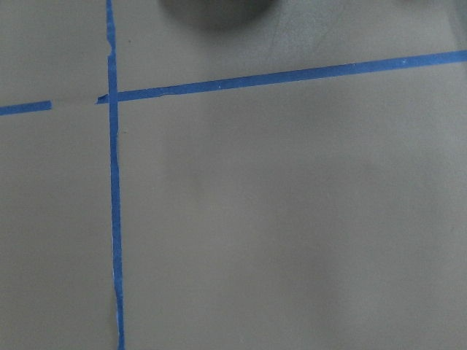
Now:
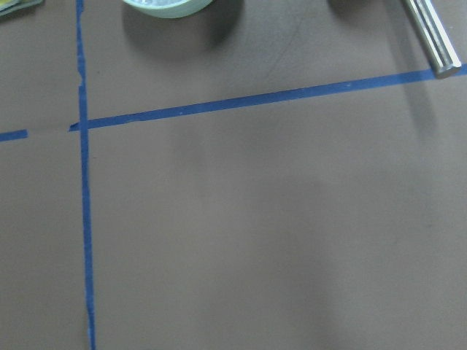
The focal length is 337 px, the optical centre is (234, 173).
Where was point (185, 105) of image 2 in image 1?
[224, 79]
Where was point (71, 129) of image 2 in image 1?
[99, 101]
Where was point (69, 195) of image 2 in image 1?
[97, 172]
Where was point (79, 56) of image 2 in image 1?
[109, 23]
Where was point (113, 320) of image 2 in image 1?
[142, 303]
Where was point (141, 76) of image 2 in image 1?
[176, 46]
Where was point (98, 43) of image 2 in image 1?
[129, 9]
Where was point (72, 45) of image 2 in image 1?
[101, 11]
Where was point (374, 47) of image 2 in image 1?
[433, 21]
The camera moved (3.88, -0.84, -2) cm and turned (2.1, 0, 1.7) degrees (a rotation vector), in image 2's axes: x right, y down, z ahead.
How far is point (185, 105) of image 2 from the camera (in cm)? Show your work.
Same point in image 1: (224, 79)
Lens distortion: small
Corrected for the turn = (224, 79) rotated by (-2.1, 0, -1.7) degrees = (222, 93)
Disparity in x = 222 - 185 = 37 px
Pixels from centre = 222 - 234 = -12 px
Depth = (focal length * move right - pixels from centre * move ahead) / disparity = (337 * 3.88 - (-12) * (-2)) / 37 = (1307.56 - 24) / 37 = 1283.56 / 37 = 34.7 cm
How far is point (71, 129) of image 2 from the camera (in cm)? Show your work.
Same point in image 1: (99, 101)
Lens distortion: small
Corrected for the turn = (99, 101) rotated by (-2.1, 0, -1.7) degrees = (98, 118)
Disparity in x = 98 - 71 = 27 px
Pixels from centre = 98 - 234 = -136 px
Depth = (focal length * move right - pixels from centre * move ahead) / disparity = (337 * 3.88 - (-136) * (-2)) / 27 = (1307.56 - 272) / 27 = 1035.56 / 27 = 38.4 cm
